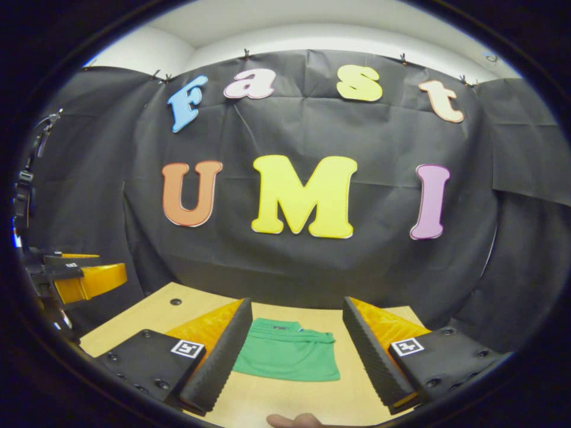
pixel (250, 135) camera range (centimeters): 68.3
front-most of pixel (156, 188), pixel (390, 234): pixel (390, 234)
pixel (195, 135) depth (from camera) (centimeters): 69.8
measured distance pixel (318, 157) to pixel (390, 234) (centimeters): 40.1
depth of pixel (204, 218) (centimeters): 70.5
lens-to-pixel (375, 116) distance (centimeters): 60.5
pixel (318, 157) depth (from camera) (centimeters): 64.5
